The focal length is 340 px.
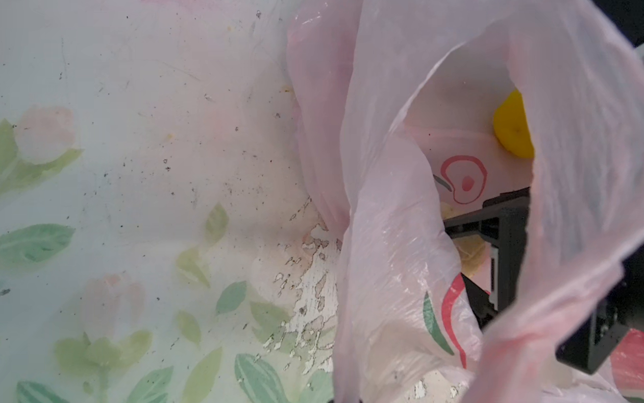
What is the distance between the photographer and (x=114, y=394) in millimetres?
226

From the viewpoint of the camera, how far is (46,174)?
26.6cm

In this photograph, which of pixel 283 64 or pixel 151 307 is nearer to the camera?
pixel 151 307

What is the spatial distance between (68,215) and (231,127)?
13.2 cm

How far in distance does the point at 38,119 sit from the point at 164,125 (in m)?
0.088

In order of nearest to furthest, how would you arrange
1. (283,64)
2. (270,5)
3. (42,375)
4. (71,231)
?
1. (42,375)
2. (71,231)
3. (283,64)
4. (270,5)

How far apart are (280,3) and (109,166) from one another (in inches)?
8.63

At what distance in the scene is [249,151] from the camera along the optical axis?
0.298 metres

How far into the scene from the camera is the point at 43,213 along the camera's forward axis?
25.6 centimetres

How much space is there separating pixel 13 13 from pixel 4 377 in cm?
26.8

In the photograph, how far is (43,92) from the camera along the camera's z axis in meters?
0.286

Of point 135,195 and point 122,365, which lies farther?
point 135,195

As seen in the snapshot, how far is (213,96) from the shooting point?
1.016ft

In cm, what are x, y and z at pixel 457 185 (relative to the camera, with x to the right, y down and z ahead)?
(13.2, -1.4, 32.7)

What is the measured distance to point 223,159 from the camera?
11.47 inches

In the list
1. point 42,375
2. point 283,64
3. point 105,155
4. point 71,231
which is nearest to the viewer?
point 42,375

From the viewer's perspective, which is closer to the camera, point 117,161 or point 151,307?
point 151,307

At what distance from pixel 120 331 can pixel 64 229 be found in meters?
0.080

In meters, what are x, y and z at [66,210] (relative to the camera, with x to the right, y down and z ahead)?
(-0.183, 0.006, 0.259)

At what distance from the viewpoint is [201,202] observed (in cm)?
27.7

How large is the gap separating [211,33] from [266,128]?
0.104 metres

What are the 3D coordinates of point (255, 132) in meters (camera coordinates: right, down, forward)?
(-0.057, -0.055, 0.305)

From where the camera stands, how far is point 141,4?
1.081ft
